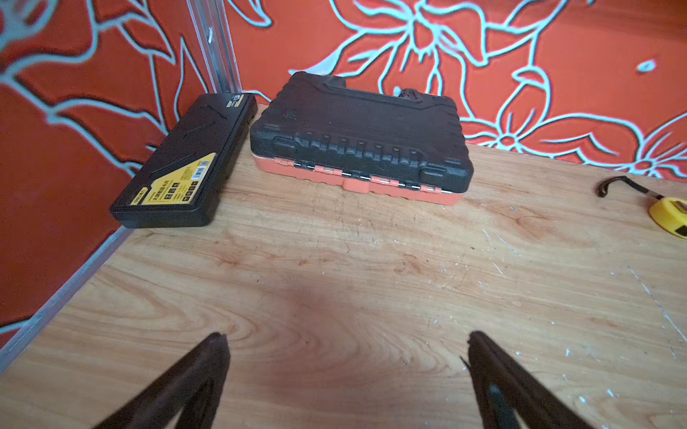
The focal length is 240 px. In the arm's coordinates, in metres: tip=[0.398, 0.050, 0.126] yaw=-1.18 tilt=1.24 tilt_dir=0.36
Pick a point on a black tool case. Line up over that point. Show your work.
Black tool case: at (170, 195)
Where the gripper would land: (335, 396)
Gap right in the image ≈ -0.175 m
Gap up in the image ≈ 0.152 m
Image right, in the arm's axes = (cos(yaw), sin(yaw)) = (cos(-1.18), sin(-1.18)) = (0.381, -0.925)
Image up, in the arm's axes = (-sin(yaw), cos(yaw)) = (0.925, 0.381)
Move = gap right × image right + gap up × image up = -0.175 × (0.381, -0.925) + 0.152 × (0.925, 0.381) = (0.074, 0.220) m
Goal = tip + move = (0.398, 0.050) + (0.074, 0.220) = (0.472, 0.270) m
Length of the move = √(0.074² + 0.220²) = 0.232 m
Lined up to begin with (within 0.02 m)? 0.232 ≥ 0.02, so no
